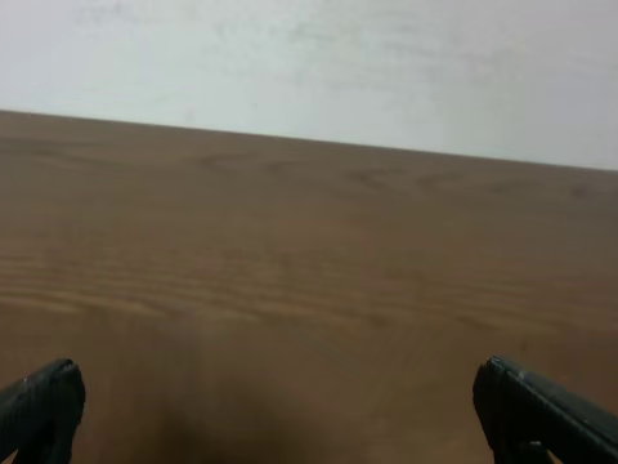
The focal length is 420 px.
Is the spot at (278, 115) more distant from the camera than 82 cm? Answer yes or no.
No.
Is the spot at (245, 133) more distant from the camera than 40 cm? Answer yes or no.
Yes.
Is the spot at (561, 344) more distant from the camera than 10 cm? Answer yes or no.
Yes.
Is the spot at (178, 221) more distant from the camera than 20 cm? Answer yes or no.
Yes.
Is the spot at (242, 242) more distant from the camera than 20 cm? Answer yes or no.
Yes.
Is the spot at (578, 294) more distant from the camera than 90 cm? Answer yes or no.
No.
